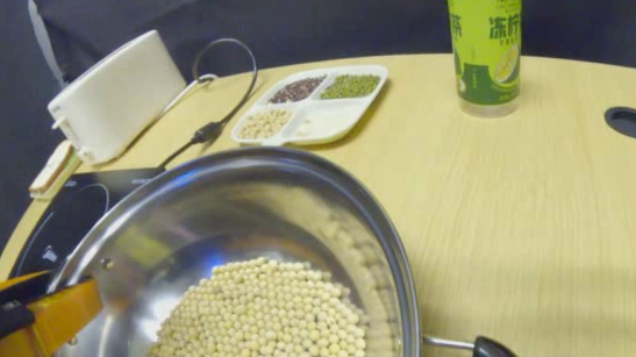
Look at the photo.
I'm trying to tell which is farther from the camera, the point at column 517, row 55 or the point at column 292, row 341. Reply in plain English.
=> The point at column 517, row 55 is the more distant one.
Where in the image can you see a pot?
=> column 223, row 215
